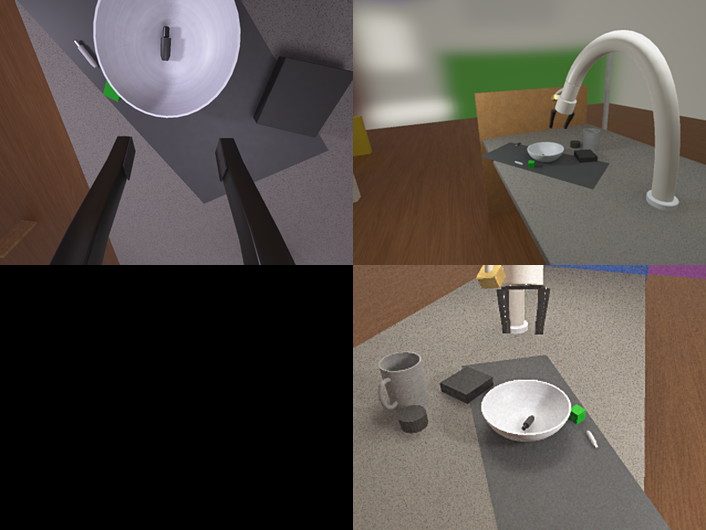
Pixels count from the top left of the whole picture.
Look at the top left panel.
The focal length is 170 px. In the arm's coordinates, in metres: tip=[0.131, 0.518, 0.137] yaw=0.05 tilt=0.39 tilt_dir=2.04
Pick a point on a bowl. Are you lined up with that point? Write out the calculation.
Bowl: at (189, 61)
Going straight down, the gripper lands at: (193, 95)
Error right in the picture: about -0.011 m
Error up in the picture: about 0.048 m
Picture right, in the arm's axes = (cos(yaw), sin(yaw)) = (cos(0.05), sin(0.05)) = (0.999, 0.050)
Picture up, in the arm's axes = (-sin(yaw), cos(yaw)) = (-0.050, 0.999)
Move = error right * picture right + error up * picture up = -0.011 * (0.999, 0.050) + 0.048 * (-0.050, 0.999) = (-0.013, 0.047) m
Goal = tip + move = (0.131, 0.518) + (-0.013, 0.047) = (0.118, 0.565) m
Distance to move = sqrt((-0.013)^2 + 0.047^2) = 0.049 m
Lined up (within 0.02 m)? 0.049 >= 0.02, so no
